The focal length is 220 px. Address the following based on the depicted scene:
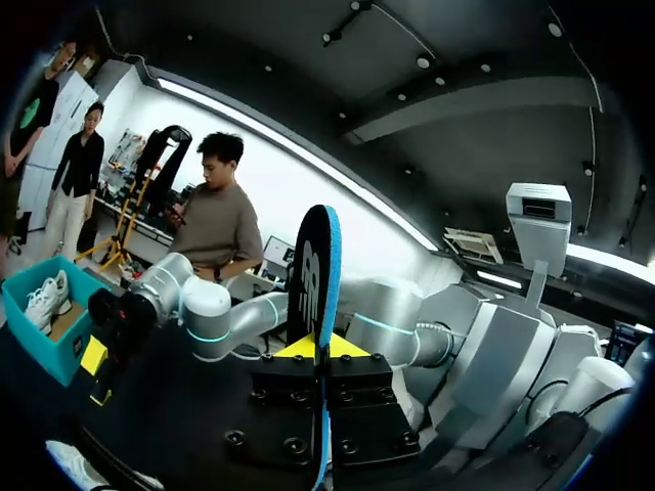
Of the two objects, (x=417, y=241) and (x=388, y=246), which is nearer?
(x=388, y=246)

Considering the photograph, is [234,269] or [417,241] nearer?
[234,269]

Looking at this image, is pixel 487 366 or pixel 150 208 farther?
pixel 150 208

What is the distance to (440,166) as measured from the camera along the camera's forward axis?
2.732m

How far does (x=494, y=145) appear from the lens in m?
1.680

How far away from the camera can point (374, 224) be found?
3.846 m

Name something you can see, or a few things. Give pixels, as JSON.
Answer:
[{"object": "blue insole", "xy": [318, 266]}]

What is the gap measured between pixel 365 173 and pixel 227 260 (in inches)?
105.33

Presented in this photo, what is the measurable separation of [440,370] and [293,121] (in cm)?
307.0

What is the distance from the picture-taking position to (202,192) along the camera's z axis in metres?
1.021

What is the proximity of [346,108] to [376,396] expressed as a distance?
3.311 metres

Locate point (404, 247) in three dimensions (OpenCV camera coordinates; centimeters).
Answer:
(161.9, -7.5, 424.6)

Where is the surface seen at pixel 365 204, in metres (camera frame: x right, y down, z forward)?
(0.703, -0.820, 3.706)

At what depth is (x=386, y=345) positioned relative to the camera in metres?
0.336

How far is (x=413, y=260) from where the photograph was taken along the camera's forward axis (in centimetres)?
443.8

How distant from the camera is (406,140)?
2.662 m

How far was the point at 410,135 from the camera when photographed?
2507 mm

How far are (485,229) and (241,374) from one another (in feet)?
13.022
